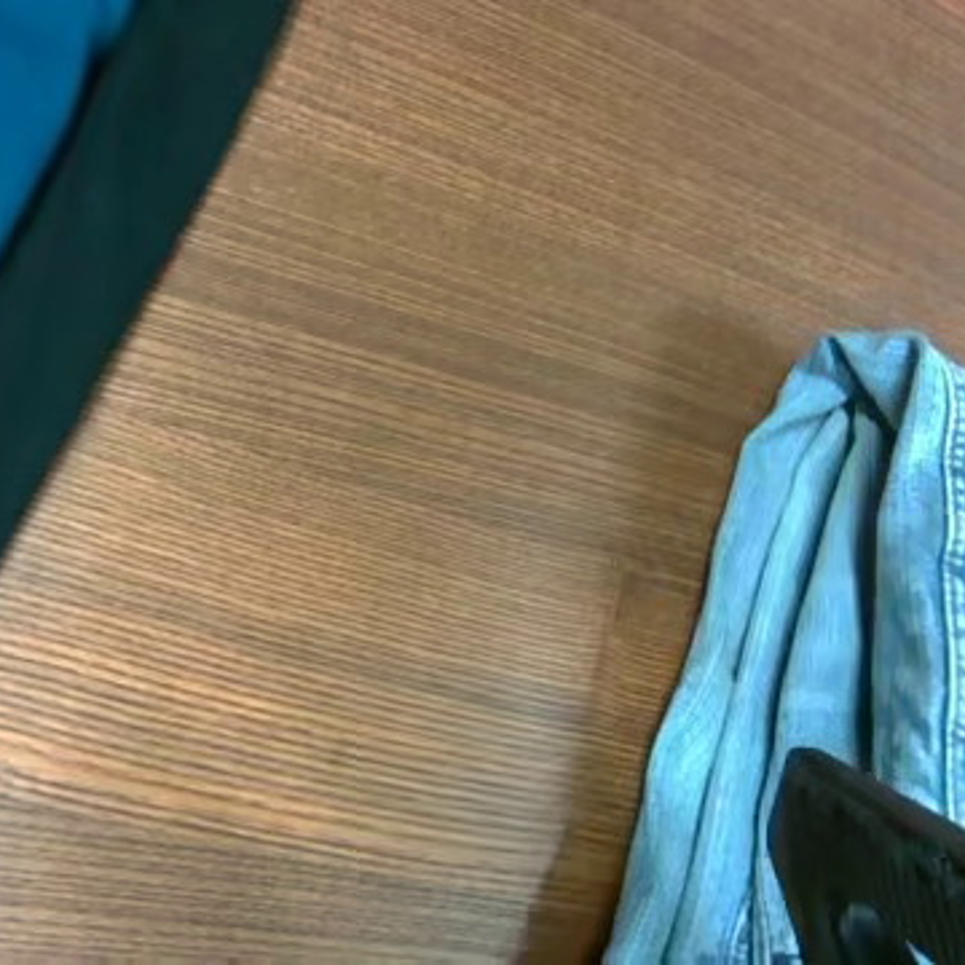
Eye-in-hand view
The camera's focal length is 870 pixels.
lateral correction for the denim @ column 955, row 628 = right
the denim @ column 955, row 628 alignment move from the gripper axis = 17.1 centimeters right, 7.3 centimeters down
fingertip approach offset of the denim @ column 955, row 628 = 13.2 centimeters
